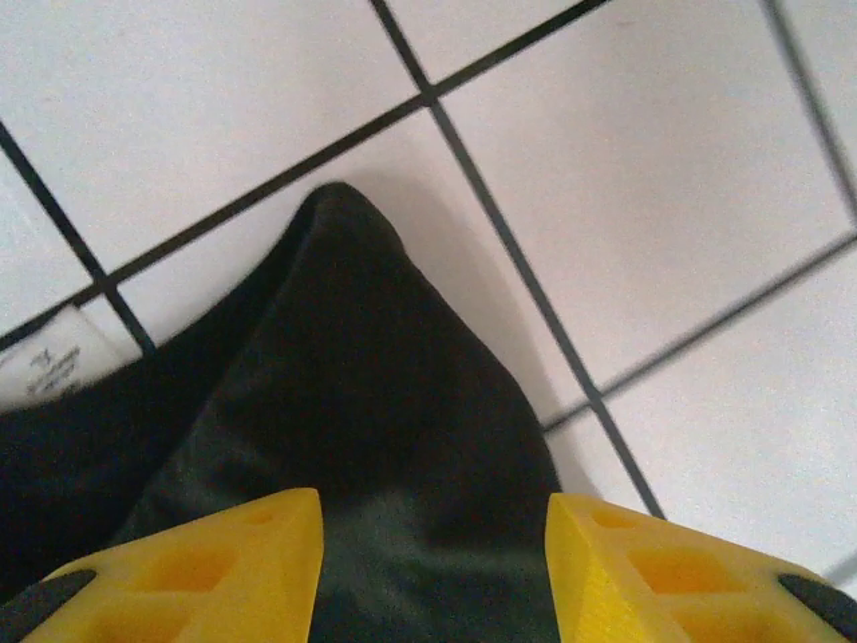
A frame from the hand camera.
Q: The small white label: how do the jaws need to move on all three axes to get there, in centimetres? Number only. Positive means right and down and forward.
A: -9.8, -0.2, 5.4
Q: The dark cloth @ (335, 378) sideways from the fingers: how far, in centimetres? Number only. Count right as positive.
A: -2.6
Q: From the fingertips, how far forward (along the gripper axis) is the dark cloth, in centimetres? Number only.
A: 5.3
